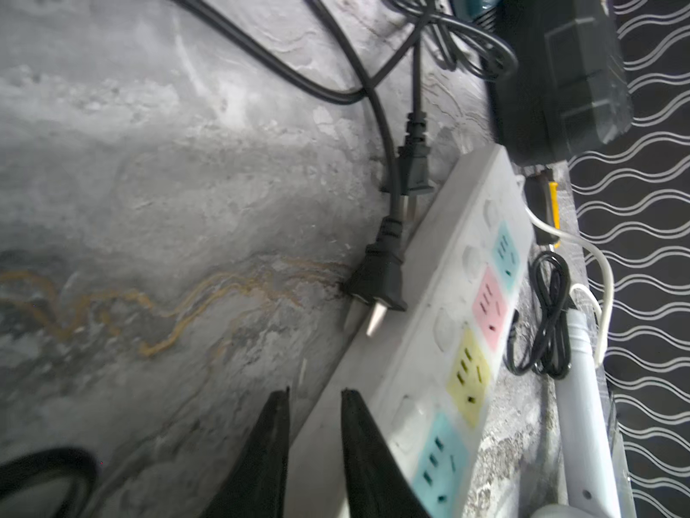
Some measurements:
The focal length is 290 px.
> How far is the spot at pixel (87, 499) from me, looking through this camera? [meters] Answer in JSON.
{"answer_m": 0.067}
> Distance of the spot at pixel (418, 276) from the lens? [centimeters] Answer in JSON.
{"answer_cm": 13.7}
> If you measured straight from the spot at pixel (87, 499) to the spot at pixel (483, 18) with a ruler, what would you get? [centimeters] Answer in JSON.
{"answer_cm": 34.9}
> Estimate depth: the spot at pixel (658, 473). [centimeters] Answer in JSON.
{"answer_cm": 57.5}
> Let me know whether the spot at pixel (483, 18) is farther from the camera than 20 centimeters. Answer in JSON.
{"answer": true}
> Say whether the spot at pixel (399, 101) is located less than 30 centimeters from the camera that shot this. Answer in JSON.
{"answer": true}
